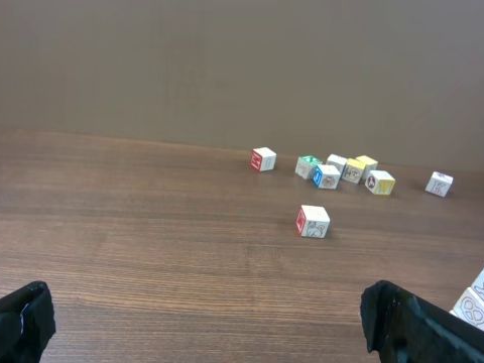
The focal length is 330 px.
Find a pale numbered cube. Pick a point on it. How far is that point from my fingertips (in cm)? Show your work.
Where the fingertips would meet: at (210, 298), depth ≈ 9.5 cm
Pale numbered cube: at (326, 172), depth ≈ 53.9 cm
Forward = object depth − fingertip depth = 53.9 − 9.5 = 44.4 cm
Right of the fingertips ≈ 18.7 cm
Down from the fingertips ≈ -5.0 cm
Straight-line distance = √(forward² + right² + down²) = √(44.4² + 18.7² + (-5.0)²) = 48.4 cm
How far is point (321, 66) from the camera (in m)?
0.572
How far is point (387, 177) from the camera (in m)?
0.547
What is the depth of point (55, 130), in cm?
61.3
